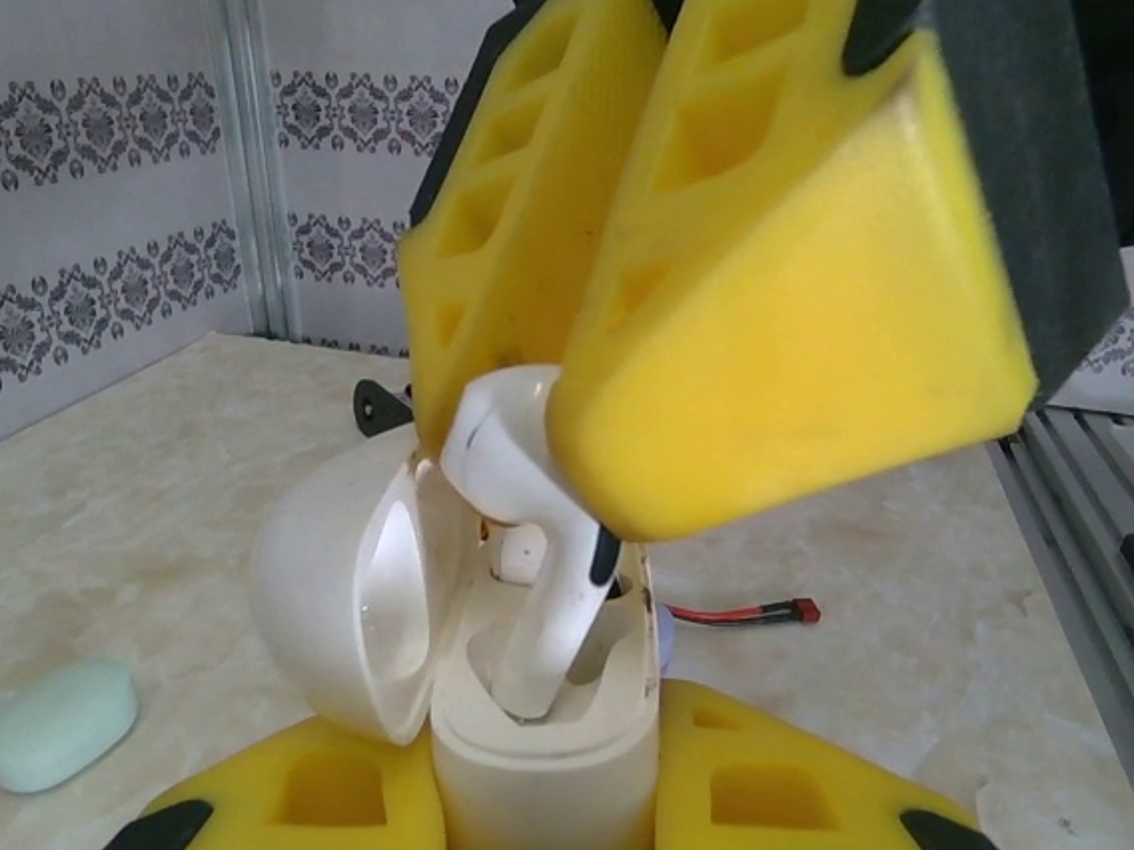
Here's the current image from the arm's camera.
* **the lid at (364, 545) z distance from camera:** 6.5 centimeters
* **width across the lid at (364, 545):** 2.0 centimeters
